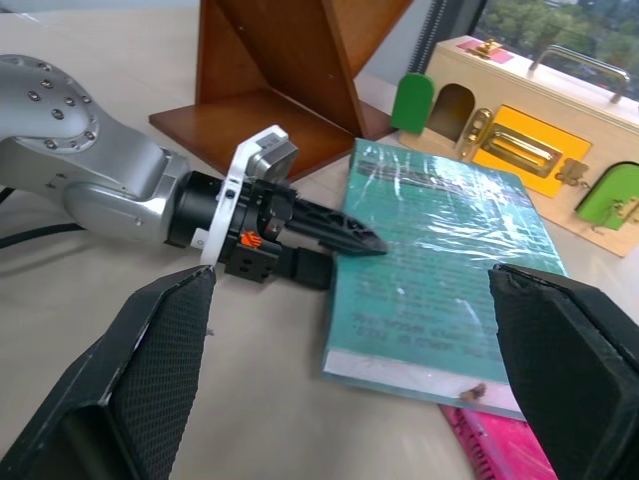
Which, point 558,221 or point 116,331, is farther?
point 558,221

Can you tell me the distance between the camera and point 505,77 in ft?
1.251

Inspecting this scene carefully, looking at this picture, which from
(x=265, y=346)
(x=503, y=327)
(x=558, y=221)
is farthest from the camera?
(x=558, y=221)

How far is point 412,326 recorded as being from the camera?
0.220 metres

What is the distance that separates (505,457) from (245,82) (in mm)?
415

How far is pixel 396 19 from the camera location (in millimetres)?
349

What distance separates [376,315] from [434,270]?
0.202ft

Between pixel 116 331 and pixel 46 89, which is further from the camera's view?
pixel 46 89

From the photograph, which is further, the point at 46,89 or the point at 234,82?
the point at 234,82

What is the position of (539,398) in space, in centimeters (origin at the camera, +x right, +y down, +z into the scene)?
(4.4, 3.1, 7.6)

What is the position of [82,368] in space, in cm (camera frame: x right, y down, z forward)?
(-3.6, 2.0, 6.1)

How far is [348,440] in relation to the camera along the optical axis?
0.668 ft

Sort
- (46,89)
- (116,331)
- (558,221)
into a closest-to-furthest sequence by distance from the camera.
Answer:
(116,331)
(46,89)
(558,221)

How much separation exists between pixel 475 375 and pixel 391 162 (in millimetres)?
186

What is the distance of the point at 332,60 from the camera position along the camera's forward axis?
1.049 feet

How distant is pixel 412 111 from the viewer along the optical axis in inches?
16.96

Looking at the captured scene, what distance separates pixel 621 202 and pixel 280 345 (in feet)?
1.151

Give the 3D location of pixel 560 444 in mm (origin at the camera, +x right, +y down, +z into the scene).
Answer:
(44, 37, 69)

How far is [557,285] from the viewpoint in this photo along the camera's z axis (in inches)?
2.99

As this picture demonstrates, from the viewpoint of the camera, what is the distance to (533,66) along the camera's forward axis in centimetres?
40.3

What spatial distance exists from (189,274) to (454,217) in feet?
0.836

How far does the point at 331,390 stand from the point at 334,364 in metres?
0.026

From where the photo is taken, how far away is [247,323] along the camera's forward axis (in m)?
0.242
